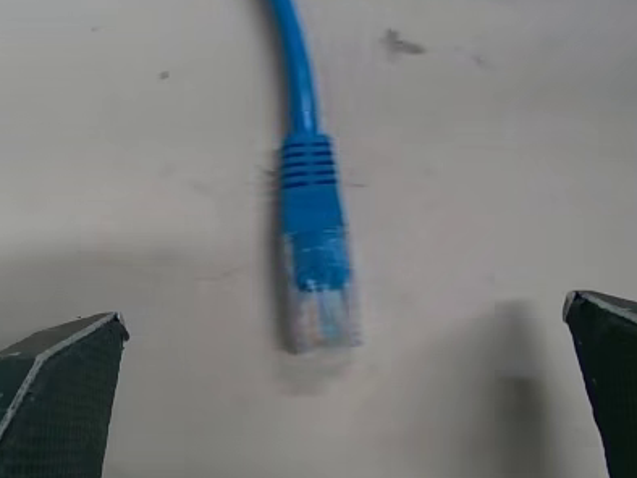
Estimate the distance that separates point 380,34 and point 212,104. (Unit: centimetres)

Around 3.6 cm, point to point.

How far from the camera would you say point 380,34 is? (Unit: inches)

5.1 in.

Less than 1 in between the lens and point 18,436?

No.

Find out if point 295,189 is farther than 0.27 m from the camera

No.

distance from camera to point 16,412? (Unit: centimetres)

I'd estimate 6.3 cm.

